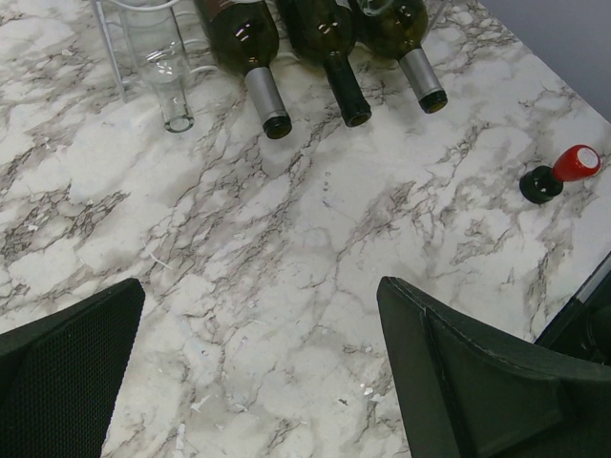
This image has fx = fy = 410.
**Question:** How far does the camera sit from the red-capped stopper near column 562, row 172?
**Answer:** 45.7 cm

**Question:** how far between point column 133, row 202 and the red-capped stopper near column 562, row 172
**Answer:** 44.9 cm

**Question:** Camera-to-point column 266, row 301 range?
**Answer:** 39.2 cm

**Question:** does point column 264, row 331 sit further than 20 cm away from the lens
True or false?
**Answer:** True

**Question:** How distant is point column 264, row 331 from point column 121, row 391?
**Answer:** 13.3 cm

**Question:** What's the z-distance of point column 174, row 106 from the camera?
**Answer:** 39.4 cm

**Question:** What's the range from the camera to point column 190, row 324?
**Answer:** 36.9 cm

